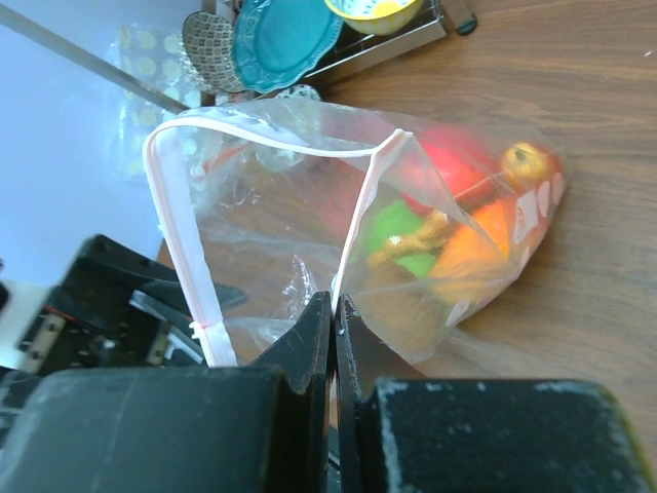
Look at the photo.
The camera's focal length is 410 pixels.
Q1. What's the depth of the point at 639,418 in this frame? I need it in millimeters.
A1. 294 mm

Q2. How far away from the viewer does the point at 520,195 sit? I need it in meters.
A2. 0.293 m

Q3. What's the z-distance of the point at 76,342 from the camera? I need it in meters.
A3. 0.277 m

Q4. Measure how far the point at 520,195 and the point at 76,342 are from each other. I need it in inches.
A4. 13.1 in

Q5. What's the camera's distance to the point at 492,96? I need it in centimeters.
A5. 40.5 cm

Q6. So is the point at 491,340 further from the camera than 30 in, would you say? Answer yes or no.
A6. no

